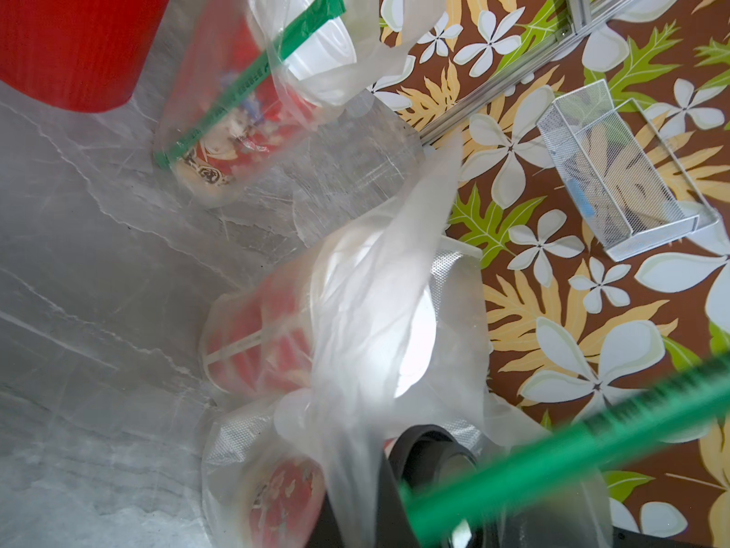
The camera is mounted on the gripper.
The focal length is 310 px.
Compute the depth of point (401, 99) in camera coordinates. (in millimetres) Answer in JSON.
=> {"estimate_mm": 752}
So how far away from us is point (713, 515) in this picture (millimetres)? Answer in JSON.
=> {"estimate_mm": 481}
Determine whether point (279, 63) is located at a distance greater than 290 mm from the camera. Answer in JSON.
=> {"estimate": false}
Camera distance of point (497, 30) (millimetres)? Answer in JSON.
=> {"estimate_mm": 638}
Where along the depth axis is point (311, 50), counting from the camera (millimetres)? Answer in JSON.
=> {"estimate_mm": 185}
